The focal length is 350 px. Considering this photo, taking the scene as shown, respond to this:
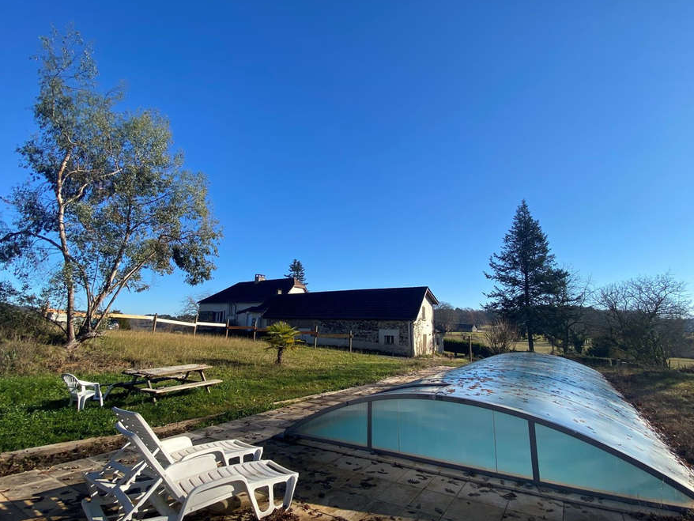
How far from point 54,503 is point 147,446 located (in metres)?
1.48

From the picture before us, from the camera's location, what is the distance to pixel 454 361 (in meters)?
19.9

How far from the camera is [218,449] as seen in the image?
3.75 meters

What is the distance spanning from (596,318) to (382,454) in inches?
891

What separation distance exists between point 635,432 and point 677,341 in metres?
19.8

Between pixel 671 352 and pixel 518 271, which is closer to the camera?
pixel 671 352

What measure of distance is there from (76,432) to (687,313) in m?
25.6

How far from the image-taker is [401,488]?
12.4 ft

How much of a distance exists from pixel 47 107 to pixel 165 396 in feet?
38.3

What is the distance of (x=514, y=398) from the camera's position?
426 cm

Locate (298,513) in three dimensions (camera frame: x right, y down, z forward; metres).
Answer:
(-0.44, 2.39, 3.26)

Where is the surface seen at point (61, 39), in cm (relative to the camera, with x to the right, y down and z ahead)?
(-1030, -800, 1369)

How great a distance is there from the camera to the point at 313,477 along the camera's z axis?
13.3 feet

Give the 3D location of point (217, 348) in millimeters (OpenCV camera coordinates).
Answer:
(-5524, 3874, 15510)

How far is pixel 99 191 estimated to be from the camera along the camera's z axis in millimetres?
14018

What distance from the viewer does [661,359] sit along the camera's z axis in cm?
1711

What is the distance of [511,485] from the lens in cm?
372

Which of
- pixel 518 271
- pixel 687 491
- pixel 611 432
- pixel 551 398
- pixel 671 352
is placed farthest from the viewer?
pixel 518 271

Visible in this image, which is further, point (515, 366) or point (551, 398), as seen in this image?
point (515, 366)

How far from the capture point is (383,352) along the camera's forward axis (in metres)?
23.3

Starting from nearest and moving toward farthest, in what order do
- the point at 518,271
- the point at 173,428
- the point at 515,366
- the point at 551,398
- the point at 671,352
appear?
1. the point at 551,398
2. the point at 173,428
3. the point at 515,366
4. the point at 671,352
5. the point at 518,271

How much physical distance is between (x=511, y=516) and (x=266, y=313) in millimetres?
29260

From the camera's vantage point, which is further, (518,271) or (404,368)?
(518,271)
